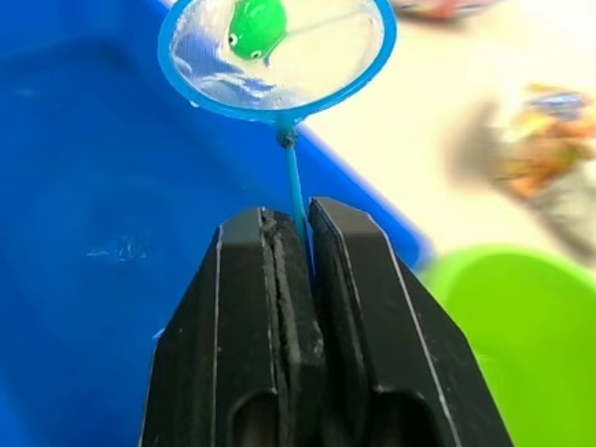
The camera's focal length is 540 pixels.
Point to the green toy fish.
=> (261, 13)
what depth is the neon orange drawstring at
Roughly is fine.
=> This photo doesn't show any neon orange drawstring.
